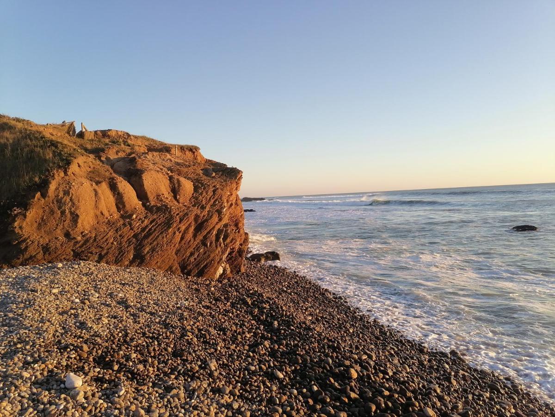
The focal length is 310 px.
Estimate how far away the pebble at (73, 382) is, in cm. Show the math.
Opposite edges: (64, 382), (82, 382)
True size ≈ 24.2 cm
Size in pixels = 82 - 64 = 18 px
Distance = focal length * true size / size in pixels = 310 * 24.2 / 18 = 416.8 cm
